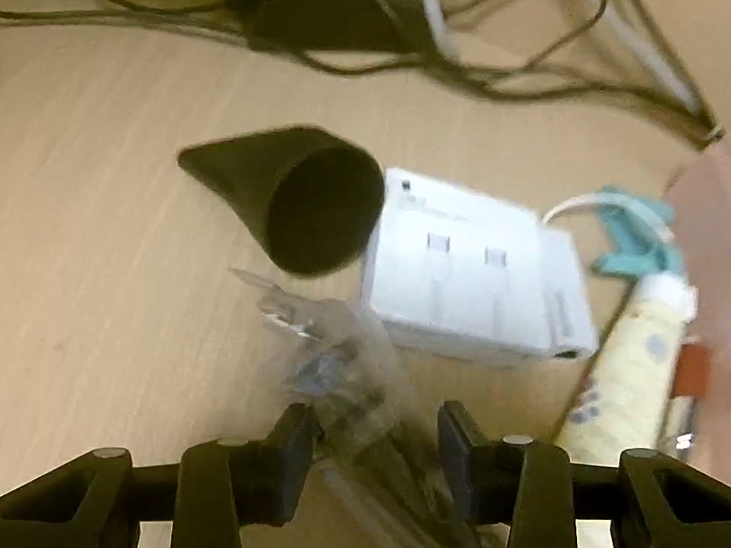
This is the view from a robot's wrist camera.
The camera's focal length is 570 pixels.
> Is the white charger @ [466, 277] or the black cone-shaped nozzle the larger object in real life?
the white charger
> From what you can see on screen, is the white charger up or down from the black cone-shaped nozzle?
down
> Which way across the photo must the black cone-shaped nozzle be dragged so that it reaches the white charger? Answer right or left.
right
